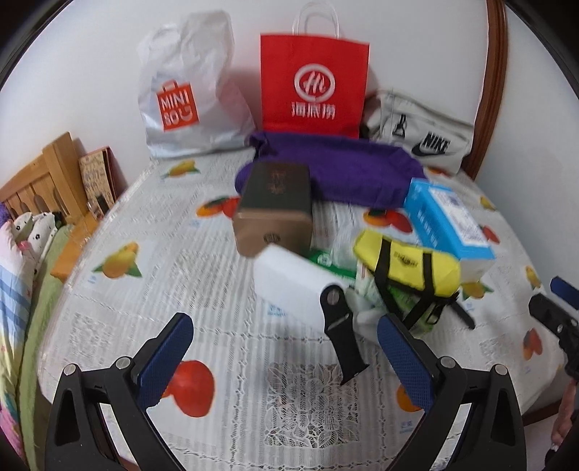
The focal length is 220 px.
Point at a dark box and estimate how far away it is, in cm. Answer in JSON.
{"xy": [275, 206], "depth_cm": 21.9}
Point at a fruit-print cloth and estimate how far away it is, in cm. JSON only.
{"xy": [203, 261], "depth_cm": 24.8}
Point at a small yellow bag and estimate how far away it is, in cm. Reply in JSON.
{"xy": [408, 264], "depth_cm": 18.1}
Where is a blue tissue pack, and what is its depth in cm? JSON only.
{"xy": [444, 220], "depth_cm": 23.0}
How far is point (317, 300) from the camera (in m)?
0.171
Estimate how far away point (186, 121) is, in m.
0.349
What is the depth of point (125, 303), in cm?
20.1
